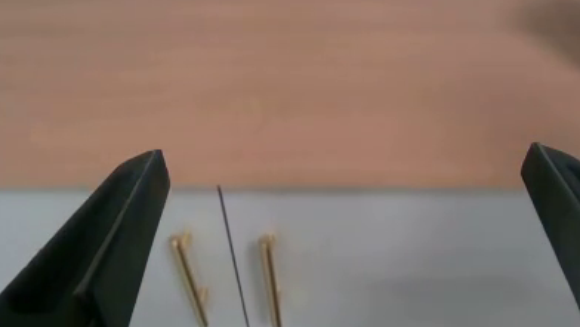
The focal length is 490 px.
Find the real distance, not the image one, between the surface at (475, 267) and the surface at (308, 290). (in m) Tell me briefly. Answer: Just about 0.17 m.
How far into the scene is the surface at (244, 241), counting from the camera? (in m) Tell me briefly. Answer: Close to 0.44 m.
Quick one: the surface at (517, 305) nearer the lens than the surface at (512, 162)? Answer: No
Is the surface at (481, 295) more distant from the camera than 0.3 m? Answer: Yes
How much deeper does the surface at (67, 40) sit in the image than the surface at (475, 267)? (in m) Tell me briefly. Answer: 0.10 m, approximately.
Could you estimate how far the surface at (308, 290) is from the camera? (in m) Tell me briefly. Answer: Somewhere near 0.50 m.
